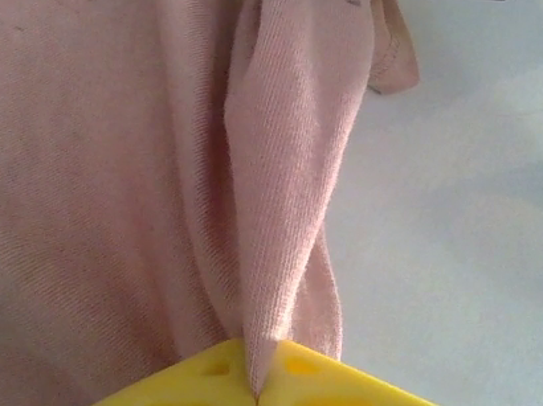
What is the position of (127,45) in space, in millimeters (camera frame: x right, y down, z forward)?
(-44, -48, 155)

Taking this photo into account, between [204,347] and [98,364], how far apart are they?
0.091 ft

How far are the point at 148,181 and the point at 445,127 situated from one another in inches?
5.53

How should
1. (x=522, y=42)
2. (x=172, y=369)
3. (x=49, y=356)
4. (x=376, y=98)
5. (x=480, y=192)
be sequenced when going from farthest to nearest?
(x=522, y=42)
(x=480, y=192)
(x=376, y=98)
(x=49, y=356)
(x=172, y=369)

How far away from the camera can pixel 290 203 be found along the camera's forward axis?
0.299 ft

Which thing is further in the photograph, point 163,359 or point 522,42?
point 522,42

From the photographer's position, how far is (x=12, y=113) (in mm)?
134

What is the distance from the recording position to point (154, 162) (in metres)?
0.151

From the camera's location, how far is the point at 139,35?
6.21 inches

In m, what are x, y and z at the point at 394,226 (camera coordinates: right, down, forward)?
(0.047, 0.009, 0.202)

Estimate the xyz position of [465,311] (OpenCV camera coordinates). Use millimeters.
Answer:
(78, 44, 215)

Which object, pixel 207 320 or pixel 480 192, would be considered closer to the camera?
pixel 207 320

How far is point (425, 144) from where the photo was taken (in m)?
0.220

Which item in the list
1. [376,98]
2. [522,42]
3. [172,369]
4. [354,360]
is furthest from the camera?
[522,42]

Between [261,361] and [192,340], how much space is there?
0.200 feet

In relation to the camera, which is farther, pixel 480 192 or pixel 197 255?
pixel 480 192

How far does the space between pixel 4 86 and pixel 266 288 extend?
9.7 cm

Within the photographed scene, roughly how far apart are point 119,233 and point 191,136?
0.033 metres

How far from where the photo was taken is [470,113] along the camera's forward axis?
0.242 meters

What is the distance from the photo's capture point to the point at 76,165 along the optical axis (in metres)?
0.140

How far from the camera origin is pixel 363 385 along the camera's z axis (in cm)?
7.5

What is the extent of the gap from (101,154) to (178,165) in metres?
0.023

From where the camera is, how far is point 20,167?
13.3cm
